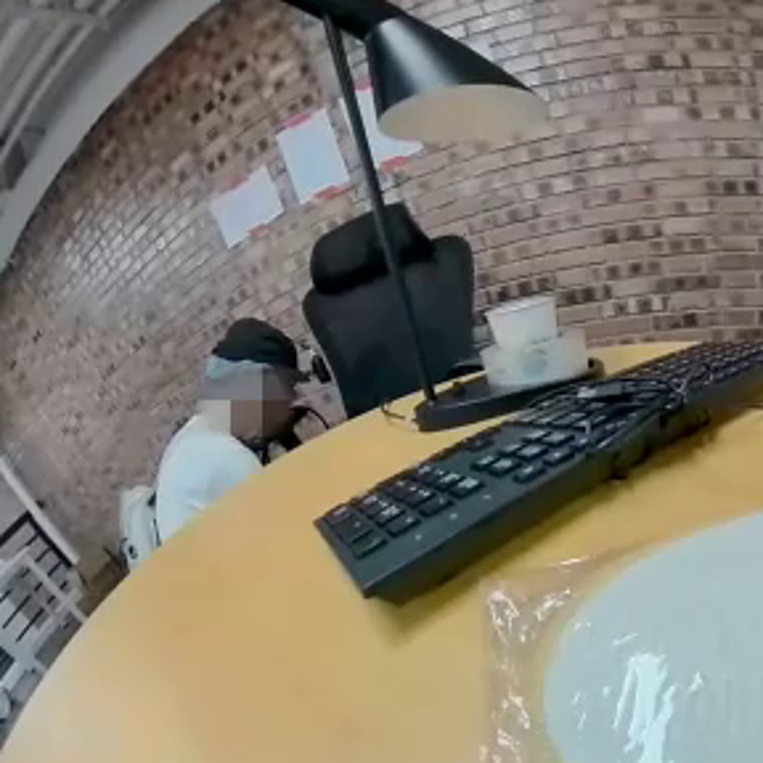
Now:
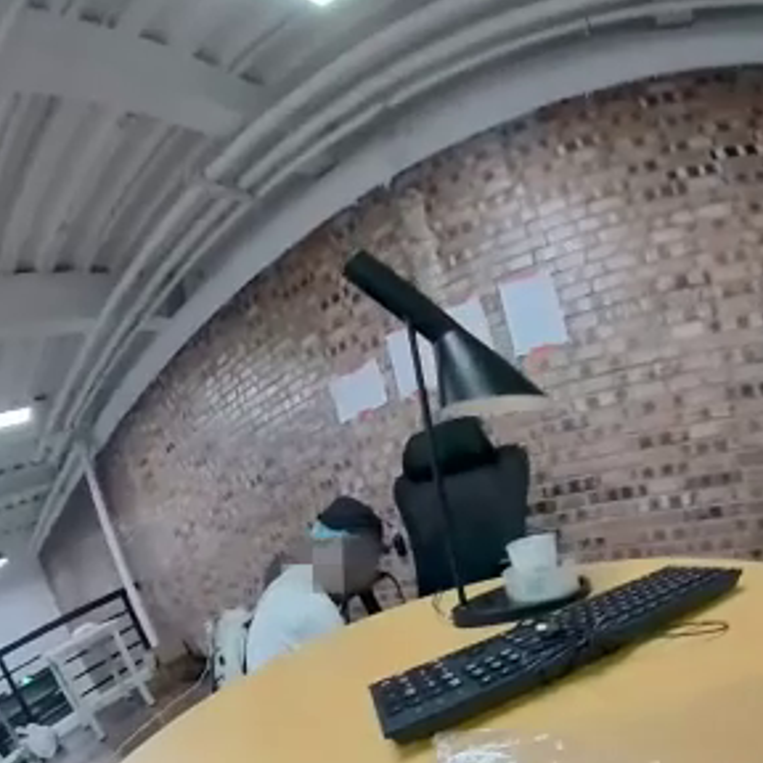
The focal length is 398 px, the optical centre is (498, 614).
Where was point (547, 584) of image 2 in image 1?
[549, 359]
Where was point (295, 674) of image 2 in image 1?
[209, 537]
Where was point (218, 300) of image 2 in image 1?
[66, 150]
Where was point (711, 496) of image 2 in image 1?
[685, 302]
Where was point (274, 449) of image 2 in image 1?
[153, 299]
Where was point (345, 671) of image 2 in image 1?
[281, 515]
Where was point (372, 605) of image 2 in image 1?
[294, 444]
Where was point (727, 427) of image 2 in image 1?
[705, 225]
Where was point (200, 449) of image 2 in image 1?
[69, 326]
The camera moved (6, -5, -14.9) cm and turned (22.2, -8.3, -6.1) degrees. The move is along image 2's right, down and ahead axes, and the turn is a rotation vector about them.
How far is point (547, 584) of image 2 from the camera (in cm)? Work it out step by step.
In image 1: (549, 359)
Lens distortion: too large to triangulate
Depth ≈ 57.3 cm
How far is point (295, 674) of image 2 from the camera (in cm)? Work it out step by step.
In image 1: (209, 537)
Lens distortion: too large to triangulate
Depth ≈ 58.9 cm
